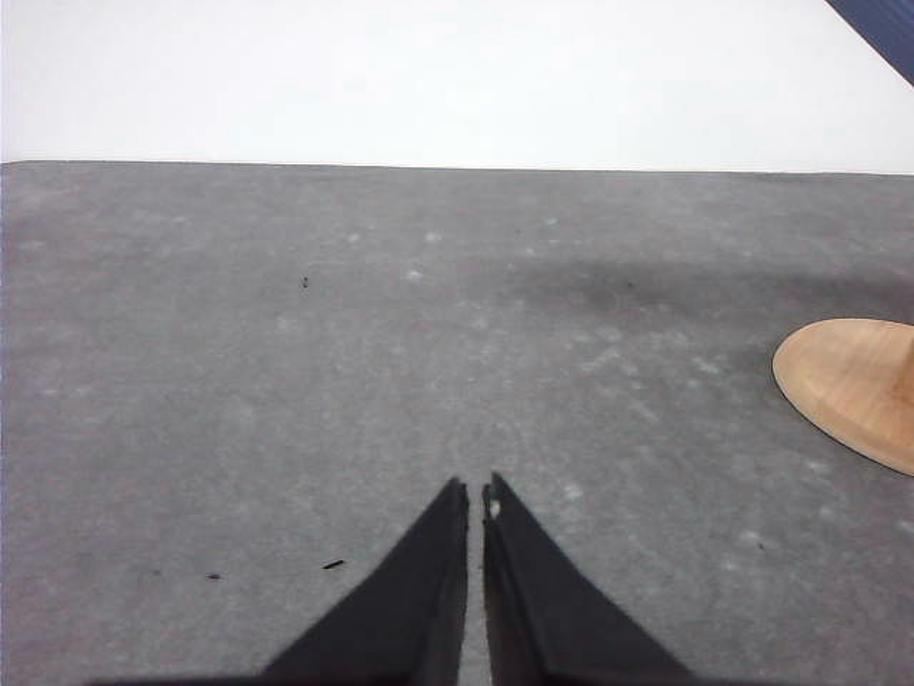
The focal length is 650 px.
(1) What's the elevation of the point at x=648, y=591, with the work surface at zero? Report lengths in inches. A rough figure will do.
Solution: 0
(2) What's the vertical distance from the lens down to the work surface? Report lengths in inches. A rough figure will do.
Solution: 8
